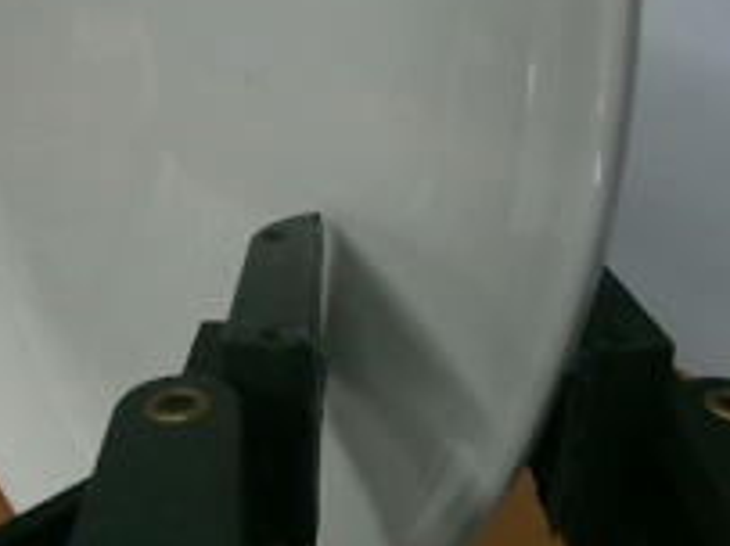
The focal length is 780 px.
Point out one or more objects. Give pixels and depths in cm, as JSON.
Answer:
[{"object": "plate", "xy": [210, 37], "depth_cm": 13.0}]

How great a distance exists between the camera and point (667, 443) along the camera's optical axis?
71 mm

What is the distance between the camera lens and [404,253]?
0.09 meters

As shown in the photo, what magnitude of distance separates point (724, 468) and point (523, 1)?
4.3 centimetres

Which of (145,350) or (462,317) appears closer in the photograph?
(462,317)

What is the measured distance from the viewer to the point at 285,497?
0.07m

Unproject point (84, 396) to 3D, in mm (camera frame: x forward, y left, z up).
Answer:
(182, 65, -29)

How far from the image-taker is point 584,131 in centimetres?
6.5

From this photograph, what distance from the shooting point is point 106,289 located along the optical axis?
17.3cm

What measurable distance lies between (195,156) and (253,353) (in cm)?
7.9

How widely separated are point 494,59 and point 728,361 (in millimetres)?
158

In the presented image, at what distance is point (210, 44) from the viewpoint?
13.0 centimetres

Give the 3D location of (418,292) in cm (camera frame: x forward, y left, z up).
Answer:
(8.7, -0.6, -0.2)

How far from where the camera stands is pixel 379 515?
0.09 meters

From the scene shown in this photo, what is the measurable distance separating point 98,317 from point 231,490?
0.426ft

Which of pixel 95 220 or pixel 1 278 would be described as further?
pixel 1 278

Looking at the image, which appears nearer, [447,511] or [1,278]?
[447,511]

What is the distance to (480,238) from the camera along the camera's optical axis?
79 mm
